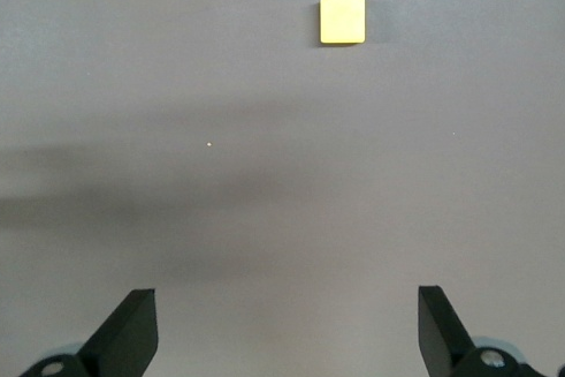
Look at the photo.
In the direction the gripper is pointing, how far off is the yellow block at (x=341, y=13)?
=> 0.357 m
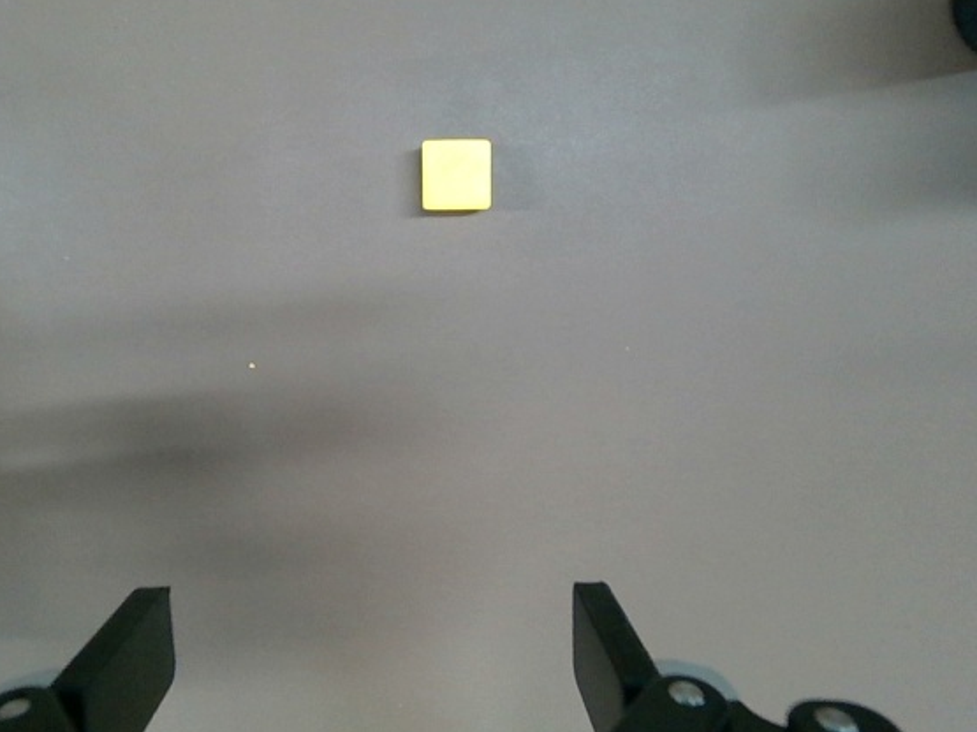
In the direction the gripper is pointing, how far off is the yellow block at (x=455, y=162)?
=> 0.354 m
